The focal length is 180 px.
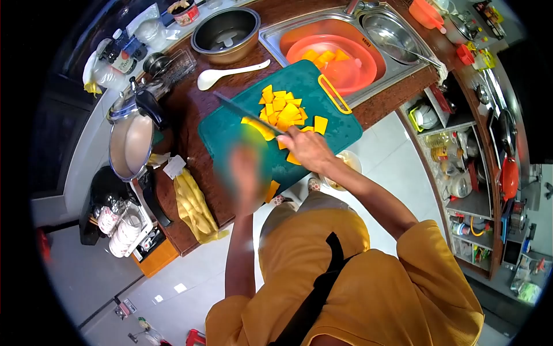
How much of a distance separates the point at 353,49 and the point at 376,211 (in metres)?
0.641

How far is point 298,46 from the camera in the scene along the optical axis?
1.865 feet

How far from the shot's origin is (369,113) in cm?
49.4

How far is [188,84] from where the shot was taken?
432mm

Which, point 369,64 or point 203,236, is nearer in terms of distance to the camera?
point 203,236

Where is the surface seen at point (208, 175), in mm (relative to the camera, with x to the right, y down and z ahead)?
(-250, 2, 447)

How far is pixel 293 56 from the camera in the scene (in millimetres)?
593

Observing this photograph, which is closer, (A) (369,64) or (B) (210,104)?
(B) (210,104)

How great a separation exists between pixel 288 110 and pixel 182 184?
353 millimetres

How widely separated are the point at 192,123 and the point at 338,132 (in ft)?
1.391

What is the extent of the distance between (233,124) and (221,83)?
15.4 centimetres

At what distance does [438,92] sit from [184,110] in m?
1.562

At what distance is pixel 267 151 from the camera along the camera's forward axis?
44.9 cm

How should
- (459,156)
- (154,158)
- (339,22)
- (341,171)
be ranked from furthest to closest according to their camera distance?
(459,156)
(339,22)
(154,158)
(341,171)

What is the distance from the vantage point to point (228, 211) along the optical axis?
452 millimetres

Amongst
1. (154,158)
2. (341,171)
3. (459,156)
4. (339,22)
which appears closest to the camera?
(341,171)

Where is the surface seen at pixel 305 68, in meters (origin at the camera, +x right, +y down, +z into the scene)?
(0.022, -0.321, 0.463)

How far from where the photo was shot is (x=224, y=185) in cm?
44.9

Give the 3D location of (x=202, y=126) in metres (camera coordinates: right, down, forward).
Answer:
(-0.271, -0.138, 0.437)

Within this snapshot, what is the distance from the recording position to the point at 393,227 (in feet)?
0.983

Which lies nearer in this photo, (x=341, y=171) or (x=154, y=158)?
(x=341, y=171)

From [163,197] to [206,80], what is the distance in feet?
1.229

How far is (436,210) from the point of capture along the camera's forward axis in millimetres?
1586
